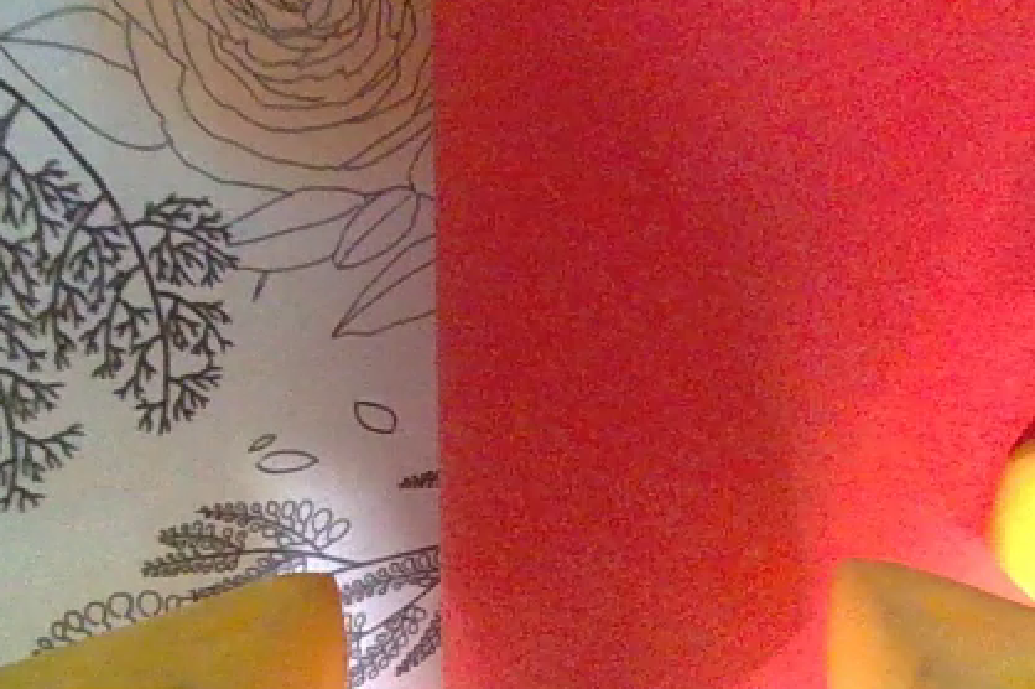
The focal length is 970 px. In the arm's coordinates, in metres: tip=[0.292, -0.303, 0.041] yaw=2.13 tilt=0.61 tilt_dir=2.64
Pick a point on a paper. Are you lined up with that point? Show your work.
Paper: pixel (808, 159)
Where the gripper would land if lowered straight down: (525, 563)
Error right in the picture ≈ 0.032 m
Error up in the picture ≈ 0.043 m
Picture right, in the arm's axes = (cos(yaw), sin(yaw)) = (cos(2.13), sin(2.13)) = (-0.531, 0.848)
Picture up, in the arm's axes = (-sin(yaw), cos(yaw)) = (-0.848, -0.531)
Move = error right * picture right + error up * picture up = 0.032 * (-0.531, 0.848) + 0.043 * (-0.848, -0.531) = (-0.053, 0.004) m
New position = tip + move = (0.292, -0.303) + (-0.053, 0.004) = (0.239, -0.299) m
Distance to move = sqrt((-0.053)^2 + 0.004^2) = 0.053 m
Lined up (within 0.02 m)? 0.053 >= 0.02, so no
